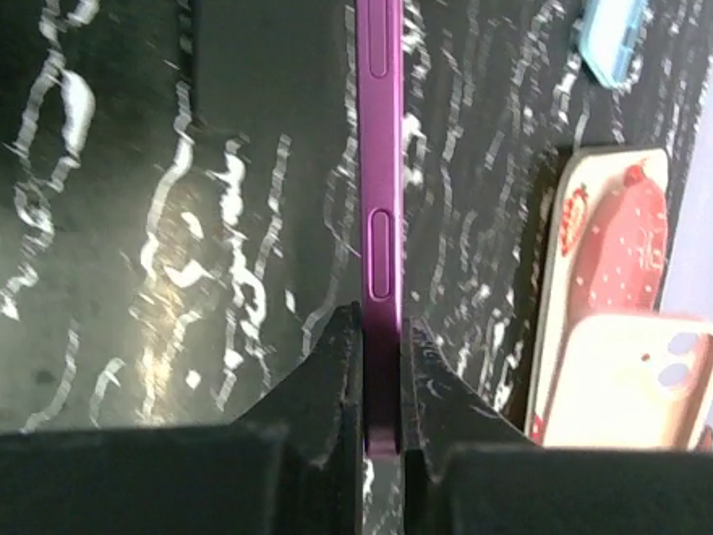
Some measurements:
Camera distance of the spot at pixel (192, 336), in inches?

10.8

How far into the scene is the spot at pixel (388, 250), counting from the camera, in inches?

4.4

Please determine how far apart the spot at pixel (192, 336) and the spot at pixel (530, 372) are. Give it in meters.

0.347

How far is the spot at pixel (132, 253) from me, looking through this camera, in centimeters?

24.6

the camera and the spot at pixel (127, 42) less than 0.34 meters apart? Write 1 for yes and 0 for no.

1

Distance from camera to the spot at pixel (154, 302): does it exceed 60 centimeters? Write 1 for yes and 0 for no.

0

